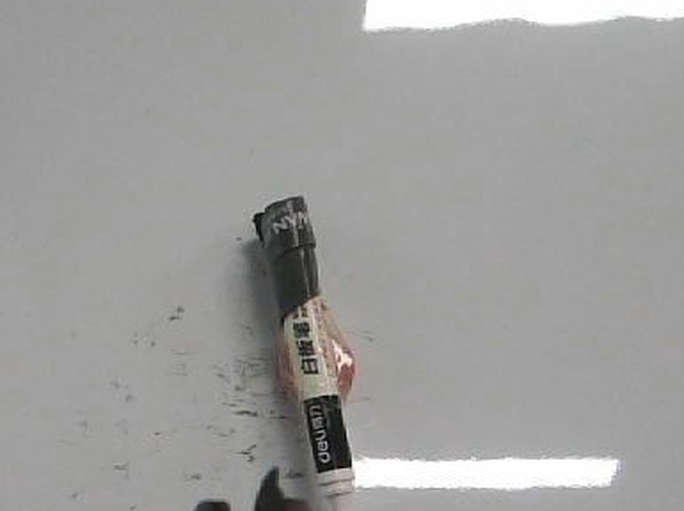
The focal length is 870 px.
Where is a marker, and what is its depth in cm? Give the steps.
Location: (313, 350)
Opposite edges: (268, 206), (353, 483)
Apparent size = √((353 − 268)² + (483 − 206)²) = 290 px
Real size ≈ 11.1 cm
Distance = focal length × real size / apparent size = 870 × 11.1 / 290 = 33.3 cm
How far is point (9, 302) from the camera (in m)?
0.356
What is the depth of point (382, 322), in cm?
35.7
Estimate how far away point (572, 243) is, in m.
0.362
